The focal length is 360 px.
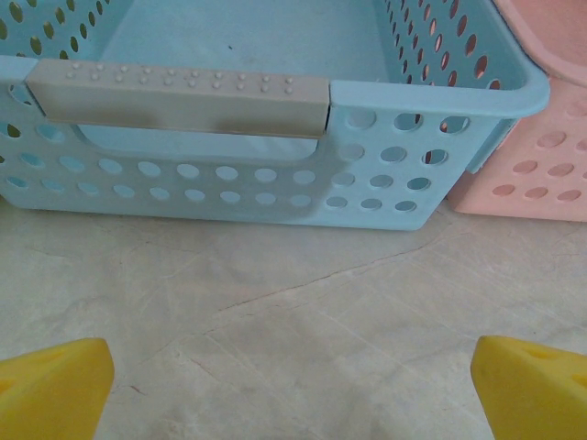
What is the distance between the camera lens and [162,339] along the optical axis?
139 millimetres

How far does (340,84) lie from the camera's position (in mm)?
100

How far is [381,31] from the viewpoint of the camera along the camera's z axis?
26.6 centimetres

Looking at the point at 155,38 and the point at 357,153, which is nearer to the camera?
the point at 357,153

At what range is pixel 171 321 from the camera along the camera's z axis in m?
0.143

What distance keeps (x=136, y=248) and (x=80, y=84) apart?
0.271ft

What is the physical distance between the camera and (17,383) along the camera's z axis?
0.068 m

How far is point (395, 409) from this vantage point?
12.8cm

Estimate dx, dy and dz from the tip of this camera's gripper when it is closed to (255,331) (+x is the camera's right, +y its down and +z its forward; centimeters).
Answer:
(-1.4, 0.8, 5.0)

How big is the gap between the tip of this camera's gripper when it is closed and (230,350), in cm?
5.3

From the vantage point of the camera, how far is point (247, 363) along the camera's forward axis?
0.444 feet

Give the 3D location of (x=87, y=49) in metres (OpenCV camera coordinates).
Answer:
(-0.126, -0.108, 0.224)

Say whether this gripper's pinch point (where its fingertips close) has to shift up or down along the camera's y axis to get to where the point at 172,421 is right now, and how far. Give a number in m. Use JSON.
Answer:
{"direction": "down", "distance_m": 0.034}

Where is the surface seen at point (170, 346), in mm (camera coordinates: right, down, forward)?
(-45, 48, 138)

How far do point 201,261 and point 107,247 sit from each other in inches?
1.71

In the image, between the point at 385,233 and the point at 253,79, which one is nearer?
the point at 253,79

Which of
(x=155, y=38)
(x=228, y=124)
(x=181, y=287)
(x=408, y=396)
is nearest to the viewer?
(x=228, y=124)

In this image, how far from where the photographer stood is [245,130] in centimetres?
10.8

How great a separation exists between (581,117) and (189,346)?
0.162m

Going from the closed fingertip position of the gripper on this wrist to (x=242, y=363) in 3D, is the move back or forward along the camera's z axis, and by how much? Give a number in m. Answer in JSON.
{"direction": "forward", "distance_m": 0.043}

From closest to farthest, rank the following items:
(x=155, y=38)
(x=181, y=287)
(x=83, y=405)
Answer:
(x=83, y=405) < (x=181, y=287) < (x=155, y=38)

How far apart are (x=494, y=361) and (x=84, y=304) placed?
0.145 metres

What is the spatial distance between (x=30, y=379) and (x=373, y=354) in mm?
110

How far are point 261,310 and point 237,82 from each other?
3.51 inches

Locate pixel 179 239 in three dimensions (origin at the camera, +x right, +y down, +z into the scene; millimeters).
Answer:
(-50, 8, 165)

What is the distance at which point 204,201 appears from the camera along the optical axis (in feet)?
0.500
